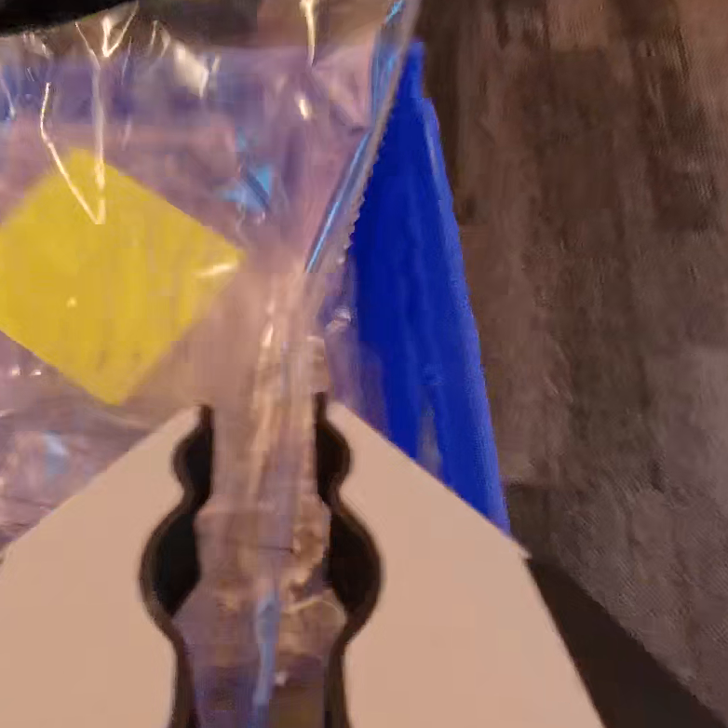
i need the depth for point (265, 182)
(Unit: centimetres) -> 14 cm
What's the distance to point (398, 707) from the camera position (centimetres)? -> 7 cm
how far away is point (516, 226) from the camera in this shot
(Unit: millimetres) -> 1422 mm
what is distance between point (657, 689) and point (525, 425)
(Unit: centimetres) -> 113 cm
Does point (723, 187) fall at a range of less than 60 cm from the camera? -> no
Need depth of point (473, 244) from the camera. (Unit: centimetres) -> 140 cm
